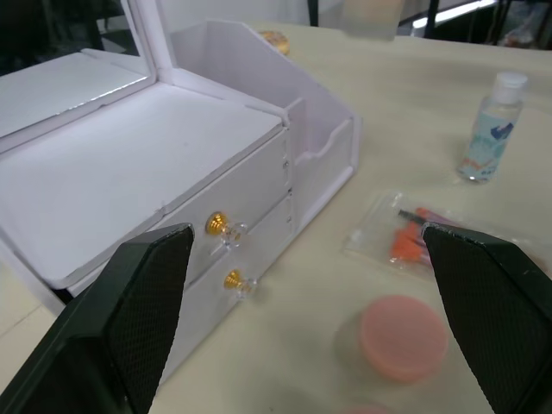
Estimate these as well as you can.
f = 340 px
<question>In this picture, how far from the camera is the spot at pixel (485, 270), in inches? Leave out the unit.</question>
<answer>2.8</answer>
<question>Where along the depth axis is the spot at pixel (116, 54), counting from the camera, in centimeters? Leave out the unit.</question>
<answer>29.0</answer>
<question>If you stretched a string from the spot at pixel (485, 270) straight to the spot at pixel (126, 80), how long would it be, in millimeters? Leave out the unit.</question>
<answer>283</answer>
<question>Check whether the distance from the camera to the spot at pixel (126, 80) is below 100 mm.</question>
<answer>Nope.</answer>
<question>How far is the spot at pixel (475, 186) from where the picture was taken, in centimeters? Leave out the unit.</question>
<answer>33.9</answer>
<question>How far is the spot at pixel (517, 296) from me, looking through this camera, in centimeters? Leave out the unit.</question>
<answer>6.3</answer>
